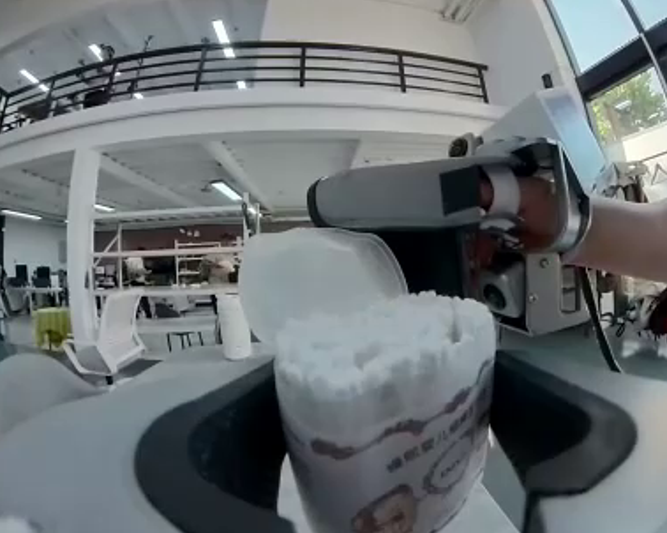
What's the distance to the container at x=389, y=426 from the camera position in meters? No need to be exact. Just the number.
0.1

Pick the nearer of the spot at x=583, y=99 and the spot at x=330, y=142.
spot at x=583, y=99

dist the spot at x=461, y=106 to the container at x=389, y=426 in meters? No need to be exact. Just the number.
3.5

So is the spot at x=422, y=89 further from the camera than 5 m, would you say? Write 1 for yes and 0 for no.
0

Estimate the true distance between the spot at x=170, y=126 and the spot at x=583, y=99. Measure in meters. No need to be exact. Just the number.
4.5

